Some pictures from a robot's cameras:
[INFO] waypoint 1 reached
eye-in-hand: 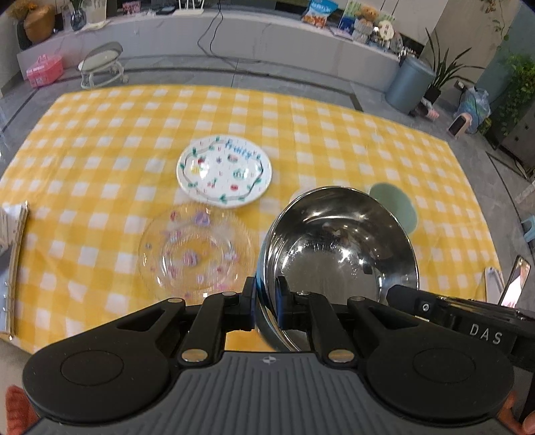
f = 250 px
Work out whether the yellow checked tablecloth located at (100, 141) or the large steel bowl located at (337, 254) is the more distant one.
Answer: yellow checked tablecloth
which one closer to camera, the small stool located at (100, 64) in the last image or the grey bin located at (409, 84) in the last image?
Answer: small stool
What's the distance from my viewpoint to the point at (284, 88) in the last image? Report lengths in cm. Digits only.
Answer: 127.1
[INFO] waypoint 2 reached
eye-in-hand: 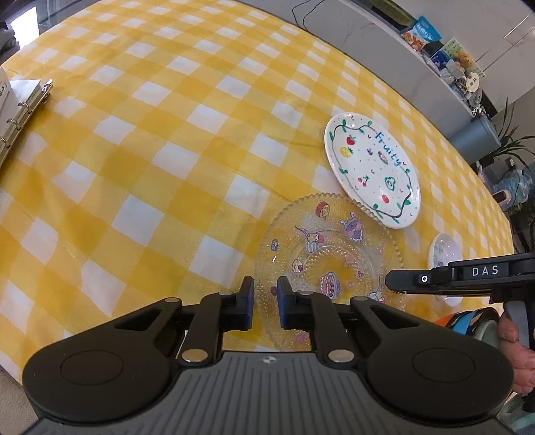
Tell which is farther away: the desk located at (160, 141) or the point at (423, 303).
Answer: point at (423, 303)
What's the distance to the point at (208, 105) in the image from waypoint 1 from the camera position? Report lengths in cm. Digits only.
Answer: 46.4
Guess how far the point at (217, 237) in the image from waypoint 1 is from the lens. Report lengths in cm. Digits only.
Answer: 32.3
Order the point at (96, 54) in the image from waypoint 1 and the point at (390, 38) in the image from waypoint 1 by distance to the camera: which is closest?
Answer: point at (96, 54) in the image from waypoint 1
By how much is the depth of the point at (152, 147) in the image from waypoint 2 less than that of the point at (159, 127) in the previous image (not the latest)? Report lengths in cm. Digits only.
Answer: 23.5
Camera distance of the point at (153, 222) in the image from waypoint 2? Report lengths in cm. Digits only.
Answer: 15.9
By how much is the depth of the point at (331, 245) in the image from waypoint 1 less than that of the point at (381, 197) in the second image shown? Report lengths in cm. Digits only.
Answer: 5.2
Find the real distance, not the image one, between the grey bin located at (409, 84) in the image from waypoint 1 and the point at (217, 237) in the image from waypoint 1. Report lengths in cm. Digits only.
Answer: 166.4
